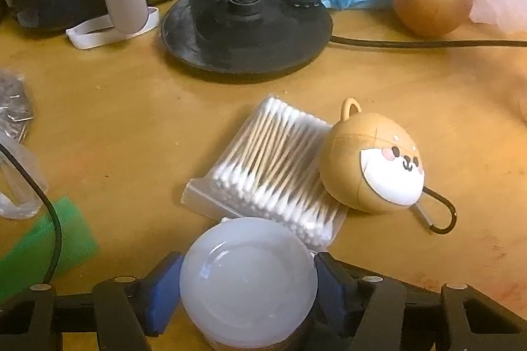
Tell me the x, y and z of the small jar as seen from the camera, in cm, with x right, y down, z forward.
0.0, 4.2, 13.7
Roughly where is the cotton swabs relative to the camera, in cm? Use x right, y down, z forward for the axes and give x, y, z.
1.7, -0.5, 22.0
